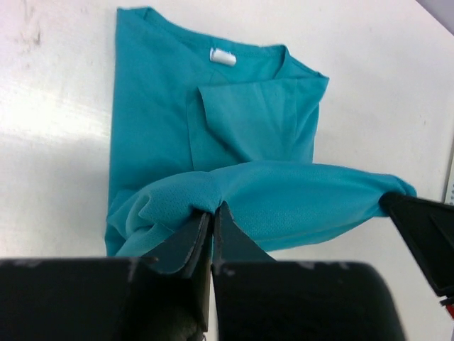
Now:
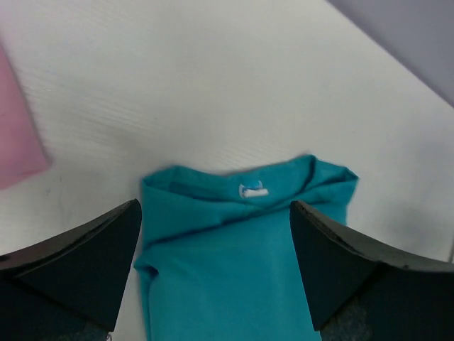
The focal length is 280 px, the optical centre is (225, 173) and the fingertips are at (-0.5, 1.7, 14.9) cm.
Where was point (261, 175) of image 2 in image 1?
[232, 49]
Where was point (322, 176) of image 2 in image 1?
[293, 71]
